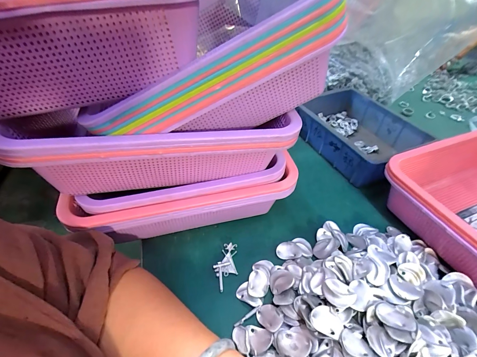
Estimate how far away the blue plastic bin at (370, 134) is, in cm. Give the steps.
Edges: (303, 104), (383, 178)
Actual span ≈ 23.6 cm
Apparent span = √((383 - 303)² + (178 - 104)²) = 109 px
Focal length ≈ 250 px
Distance from the camera = focal length · actual span / apparent span = 250 · 23.6 / 109 = 54.1 cm
